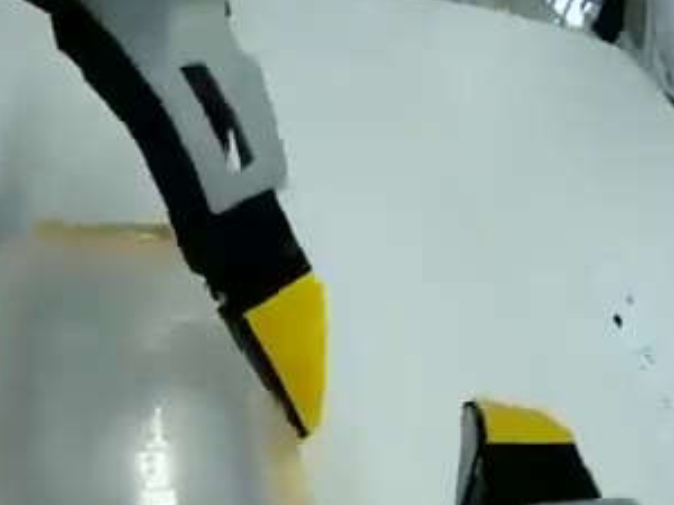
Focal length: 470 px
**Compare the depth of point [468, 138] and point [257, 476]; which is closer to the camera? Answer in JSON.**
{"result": "point [257, 476]"}

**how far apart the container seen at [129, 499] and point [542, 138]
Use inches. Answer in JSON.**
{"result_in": 18.8}

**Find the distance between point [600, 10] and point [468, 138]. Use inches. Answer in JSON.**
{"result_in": 158.3}

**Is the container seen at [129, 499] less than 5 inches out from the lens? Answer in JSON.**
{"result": false}

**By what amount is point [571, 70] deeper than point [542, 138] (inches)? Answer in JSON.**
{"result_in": 6.3}

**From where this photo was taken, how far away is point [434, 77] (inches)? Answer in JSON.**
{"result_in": 18.5}

